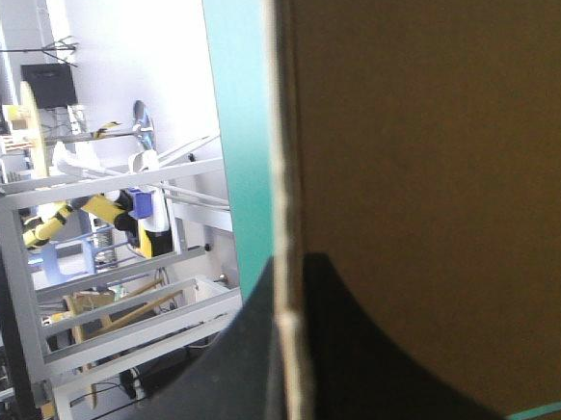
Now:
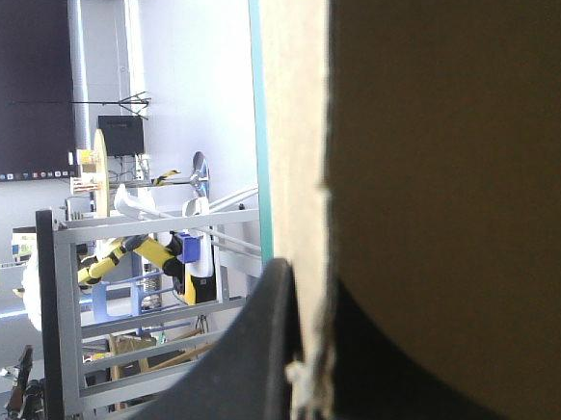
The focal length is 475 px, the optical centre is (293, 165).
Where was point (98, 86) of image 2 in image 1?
[16, 31]
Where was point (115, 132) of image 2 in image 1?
[42, 82]
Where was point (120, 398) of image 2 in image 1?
[87, 360]
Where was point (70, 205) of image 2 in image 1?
[4, 165]
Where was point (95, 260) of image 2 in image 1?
[40, 221]
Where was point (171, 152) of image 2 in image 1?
[107, 101]
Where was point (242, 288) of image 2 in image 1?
[200, 238]
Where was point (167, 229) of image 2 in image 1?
[115, 188]
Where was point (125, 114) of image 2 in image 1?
[51, 61]
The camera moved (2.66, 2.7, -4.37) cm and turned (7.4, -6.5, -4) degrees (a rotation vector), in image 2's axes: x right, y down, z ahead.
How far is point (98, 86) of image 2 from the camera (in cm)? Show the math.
In image 1: (16, 31)
Lens distortion: small
Corrected for the turn = (16, 31) rotated by (-7.4, 6.5, 4) degrees = (98, 85)
Disparity in y = 85 - 86 = -1 px, too small to triangulate
Depth by eye: about 529.5 cm
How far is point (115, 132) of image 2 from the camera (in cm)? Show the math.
In image 1: (42, 82)
Lens distortion: small
Corrected for the turn = (42, 82) rotated by (-7.4, 6.5, 4) degrees = (114, 132)
Disparity in x = 114 - 115 = -1 px, too small to triangulate
Depth by eye: about 534.1 cm
